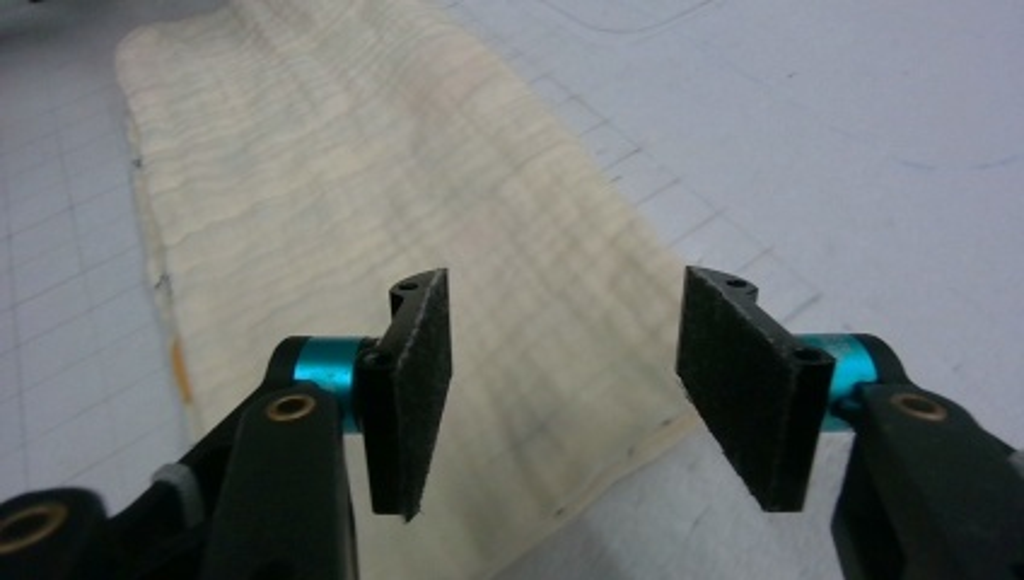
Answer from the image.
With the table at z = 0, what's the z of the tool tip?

To bring its tips level with the table, the hand must descend 38mm.

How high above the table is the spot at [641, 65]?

Measured up from the table, the spot at [641, 65] is at 0mm.

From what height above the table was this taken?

The lens's height over the table is 137mm.

